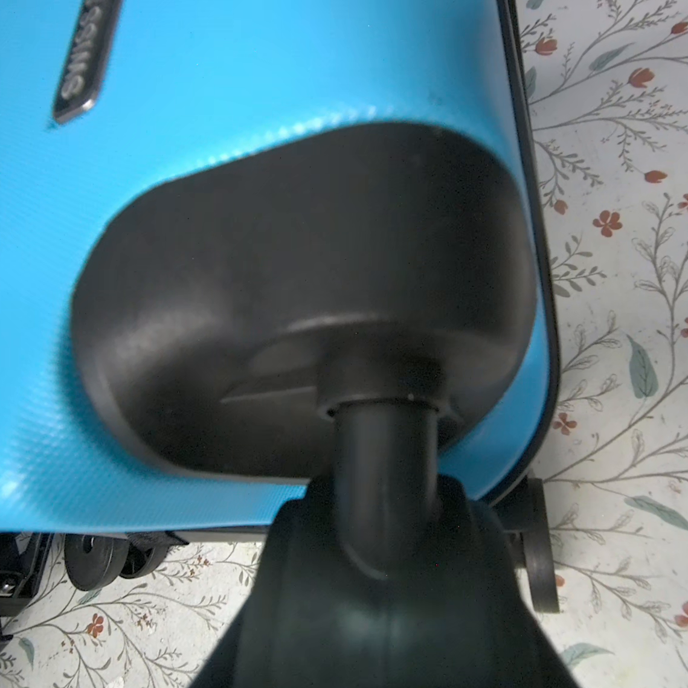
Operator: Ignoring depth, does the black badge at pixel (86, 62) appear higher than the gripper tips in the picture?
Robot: yes
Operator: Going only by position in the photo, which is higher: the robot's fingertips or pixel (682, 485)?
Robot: pixel (682, 485)
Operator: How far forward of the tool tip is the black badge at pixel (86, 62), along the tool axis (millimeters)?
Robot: 47
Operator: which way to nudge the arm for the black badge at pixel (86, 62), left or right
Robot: left
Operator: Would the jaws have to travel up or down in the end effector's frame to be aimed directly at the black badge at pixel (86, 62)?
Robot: up
